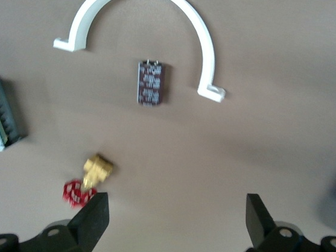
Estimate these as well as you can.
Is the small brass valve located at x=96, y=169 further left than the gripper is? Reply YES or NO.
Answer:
YES
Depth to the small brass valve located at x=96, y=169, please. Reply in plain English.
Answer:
324 millimeters.
